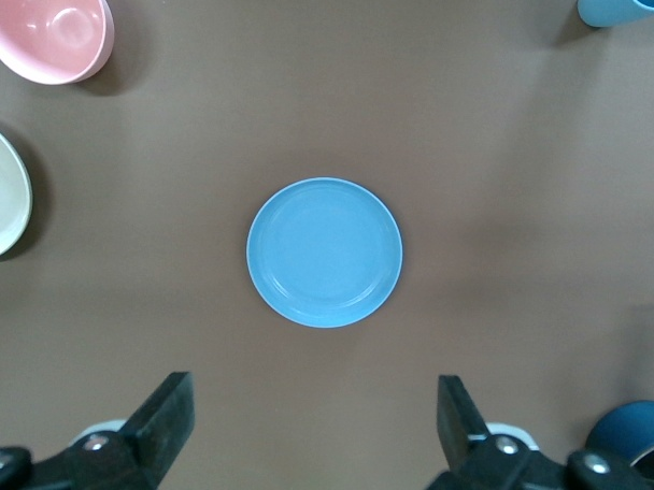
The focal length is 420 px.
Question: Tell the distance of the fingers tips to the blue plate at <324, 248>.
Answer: 15.2 in

